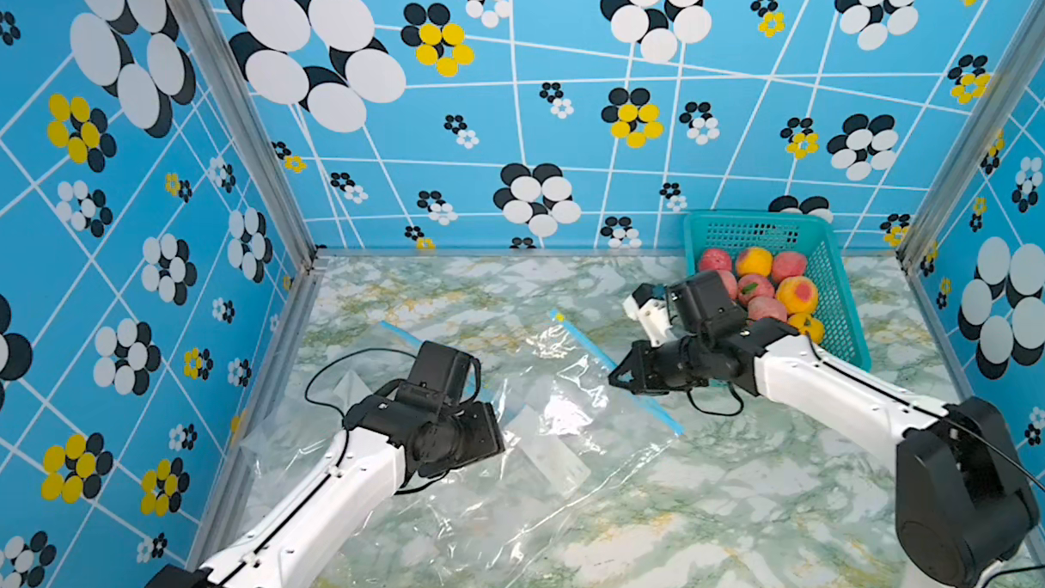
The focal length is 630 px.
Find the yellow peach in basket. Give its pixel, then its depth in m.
(756, 260), 1.143 m
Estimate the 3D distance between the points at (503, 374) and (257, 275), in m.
0.471
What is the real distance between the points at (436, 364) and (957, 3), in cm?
87.9
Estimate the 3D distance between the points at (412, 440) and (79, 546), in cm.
44.0
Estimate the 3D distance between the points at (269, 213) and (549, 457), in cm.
68.7
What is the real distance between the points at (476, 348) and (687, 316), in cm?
45.9
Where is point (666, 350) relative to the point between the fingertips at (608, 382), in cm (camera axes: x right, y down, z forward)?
6.6, -5.1, -9.6
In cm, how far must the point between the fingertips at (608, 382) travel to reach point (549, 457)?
13.8
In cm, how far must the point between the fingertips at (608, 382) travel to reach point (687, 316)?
19.0
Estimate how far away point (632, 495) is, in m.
0.925
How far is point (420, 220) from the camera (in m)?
1.218
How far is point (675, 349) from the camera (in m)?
0.786
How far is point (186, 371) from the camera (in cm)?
90.9
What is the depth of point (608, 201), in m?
1.188
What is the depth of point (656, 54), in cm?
97.4
